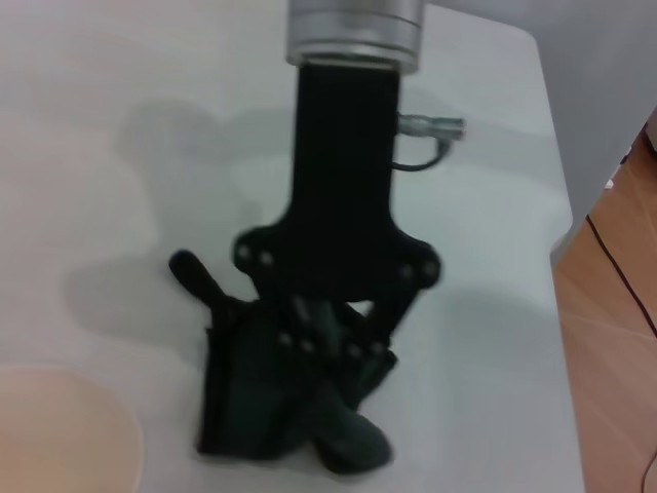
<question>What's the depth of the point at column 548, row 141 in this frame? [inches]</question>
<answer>Roughly 22.9 inches from the viewpoint.</answer>
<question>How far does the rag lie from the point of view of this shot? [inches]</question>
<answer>It's 11.0 inches away.</answer>
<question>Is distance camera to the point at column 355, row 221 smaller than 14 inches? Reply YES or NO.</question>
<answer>YES</answer>
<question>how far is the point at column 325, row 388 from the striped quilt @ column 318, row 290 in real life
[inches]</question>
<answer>I don't see a striped quilt.</answer>
